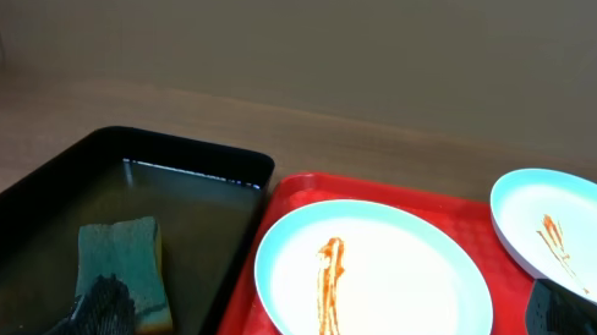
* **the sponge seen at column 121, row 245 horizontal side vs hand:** Left.
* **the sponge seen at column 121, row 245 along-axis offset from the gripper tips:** 15.2 centimeters.
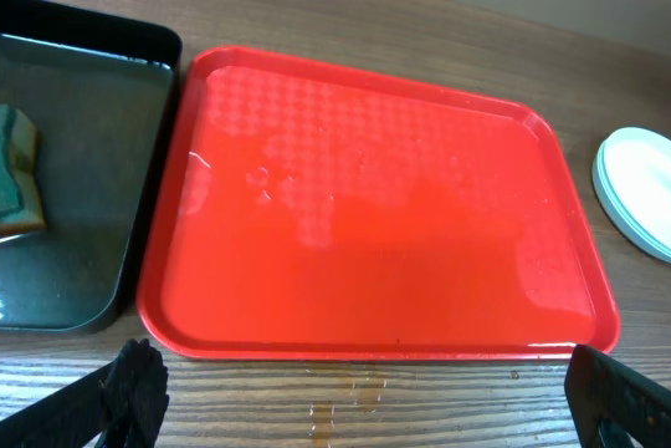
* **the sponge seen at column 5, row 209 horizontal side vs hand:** Left.
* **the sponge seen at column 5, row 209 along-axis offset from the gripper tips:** 16.1 centimeters.
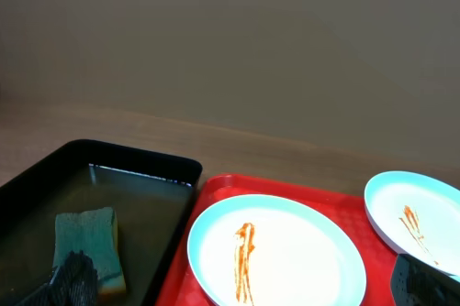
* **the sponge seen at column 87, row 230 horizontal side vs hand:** Left.
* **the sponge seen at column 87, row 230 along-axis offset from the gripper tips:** 14.9 centimeters.
